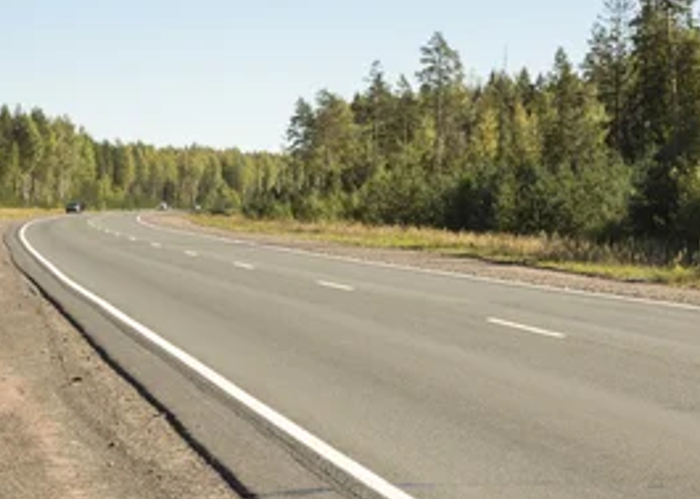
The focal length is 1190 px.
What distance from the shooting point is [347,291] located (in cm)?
2042

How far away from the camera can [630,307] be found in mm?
18077

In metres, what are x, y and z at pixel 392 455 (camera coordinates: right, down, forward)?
(0.27, 1.33, 7.59)

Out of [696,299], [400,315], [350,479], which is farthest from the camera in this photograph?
[696,299]

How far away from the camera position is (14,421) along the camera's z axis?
354 inches

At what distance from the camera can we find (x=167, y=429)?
860 centimetres

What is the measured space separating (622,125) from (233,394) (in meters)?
65.0

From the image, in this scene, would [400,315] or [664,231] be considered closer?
[400,315]

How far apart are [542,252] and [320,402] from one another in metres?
24.2

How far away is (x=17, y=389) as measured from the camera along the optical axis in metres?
10.5

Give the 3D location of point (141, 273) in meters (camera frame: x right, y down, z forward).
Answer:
(-4.46, 0.52, 25.34)

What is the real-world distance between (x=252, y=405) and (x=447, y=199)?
4755 centimetres

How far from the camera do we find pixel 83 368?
1164cm

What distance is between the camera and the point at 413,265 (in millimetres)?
29077

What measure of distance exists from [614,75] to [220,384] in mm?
69527

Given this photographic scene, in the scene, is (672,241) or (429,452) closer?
(429,452)

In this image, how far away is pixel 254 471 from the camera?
23.6ft

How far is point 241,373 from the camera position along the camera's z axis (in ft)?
36.3

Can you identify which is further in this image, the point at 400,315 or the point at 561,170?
the point at 561,170

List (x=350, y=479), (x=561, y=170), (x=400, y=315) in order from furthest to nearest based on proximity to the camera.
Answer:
(x=561, y=170) → (x=400, y=315) → (x=350, y=479)

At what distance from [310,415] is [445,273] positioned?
670 inches

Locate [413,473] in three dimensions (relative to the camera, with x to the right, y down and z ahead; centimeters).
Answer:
(38, 135, 707)

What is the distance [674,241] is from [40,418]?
26520mm
